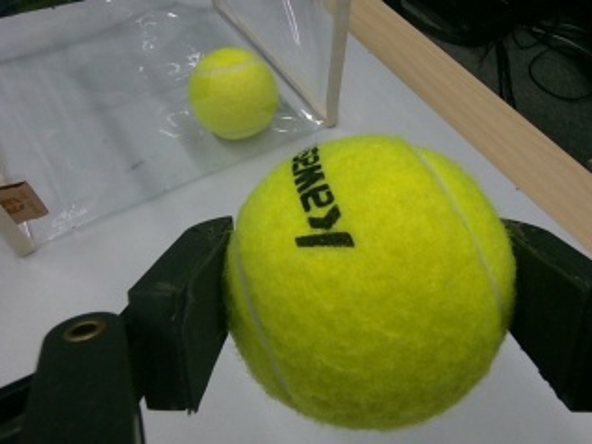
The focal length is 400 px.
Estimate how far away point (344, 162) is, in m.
0.08
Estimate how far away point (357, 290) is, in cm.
6.9
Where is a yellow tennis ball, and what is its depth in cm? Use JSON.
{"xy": [368, 277], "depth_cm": 6.9}
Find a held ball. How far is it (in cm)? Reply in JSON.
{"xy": [236, 93], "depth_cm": 28.1}
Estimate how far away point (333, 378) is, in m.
0.07
